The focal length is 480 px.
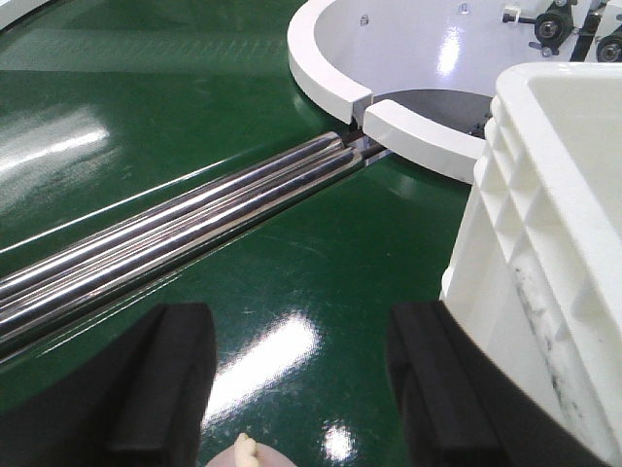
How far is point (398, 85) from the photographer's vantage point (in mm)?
1008

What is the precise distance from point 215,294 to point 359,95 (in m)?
0.304

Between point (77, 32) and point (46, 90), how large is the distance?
0.673 feet

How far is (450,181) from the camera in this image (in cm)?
52.0

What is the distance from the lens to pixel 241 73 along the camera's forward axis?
71.6cm

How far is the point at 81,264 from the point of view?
44.8 centimetres

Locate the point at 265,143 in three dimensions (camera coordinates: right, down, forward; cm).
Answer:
(-4.0, -8.6, 58.8)

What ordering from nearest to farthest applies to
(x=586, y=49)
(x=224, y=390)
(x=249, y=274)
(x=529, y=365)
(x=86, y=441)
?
(x=86, y=441)
(x=529, y=365)
(x=224, y=390)
(x=249, y=274)
(x=586, y=49)

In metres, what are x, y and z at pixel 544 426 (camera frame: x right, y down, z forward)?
(0.037, 0.032, 0.072)

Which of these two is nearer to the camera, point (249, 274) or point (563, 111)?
point (563, 111)

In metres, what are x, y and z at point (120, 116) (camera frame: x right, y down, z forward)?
(-0.232, -0.128, 0.632)

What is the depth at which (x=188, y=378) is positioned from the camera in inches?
3.48

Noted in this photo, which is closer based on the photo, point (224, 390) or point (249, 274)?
point (224, 390)

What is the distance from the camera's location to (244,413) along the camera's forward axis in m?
0.340

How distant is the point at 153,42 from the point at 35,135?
288 millimetres

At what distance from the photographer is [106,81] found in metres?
0.704

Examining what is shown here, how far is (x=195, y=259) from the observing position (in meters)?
0.451

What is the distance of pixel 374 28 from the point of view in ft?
3.019

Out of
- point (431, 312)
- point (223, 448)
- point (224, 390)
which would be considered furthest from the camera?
point (224, 390)

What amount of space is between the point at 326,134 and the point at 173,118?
0.202m

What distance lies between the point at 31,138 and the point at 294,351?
1.448 ft

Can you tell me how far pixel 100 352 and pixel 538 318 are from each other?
5.93 inches

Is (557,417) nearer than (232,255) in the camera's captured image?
Yes
